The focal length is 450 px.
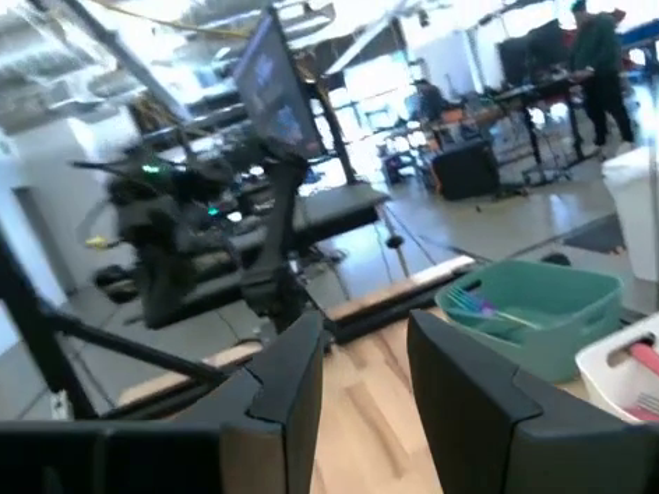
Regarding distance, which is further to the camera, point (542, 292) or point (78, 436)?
point (542, 292)

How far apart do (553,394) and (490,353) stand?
0.016 meters

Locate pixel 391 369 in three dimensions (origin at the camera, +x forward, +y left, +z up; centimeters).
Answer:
(64.7, -8.9, -17.5)

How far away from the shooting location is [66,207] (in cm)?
485.1

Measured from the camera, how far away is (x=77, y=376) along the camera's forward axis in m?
0.716

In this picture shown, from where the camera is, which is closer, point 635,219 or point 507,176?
point 635,219

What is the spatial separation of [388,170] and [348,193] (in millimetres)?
3816

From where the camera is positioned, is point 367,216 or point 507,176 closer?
point 367,216

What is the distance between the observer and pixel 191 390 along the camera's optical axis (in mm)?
756

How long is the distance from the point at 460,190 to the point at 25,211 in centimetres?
457.1

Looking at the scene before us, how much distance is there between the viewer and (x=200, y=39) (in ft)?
14.243

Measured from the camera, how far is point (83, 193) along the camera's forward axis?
192.29 inches

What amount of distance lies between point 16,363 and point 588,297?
4.962 metres

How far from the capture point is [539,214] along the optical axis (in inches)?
144.23

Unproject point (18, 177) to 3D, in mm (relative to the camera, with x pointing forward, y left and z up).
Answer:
(4727, 3275, 729)

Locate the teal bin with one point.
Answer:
[554,320]

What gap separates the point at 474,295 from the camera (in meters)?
0.654

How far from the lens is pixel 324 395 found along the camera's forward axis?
2.100 ft
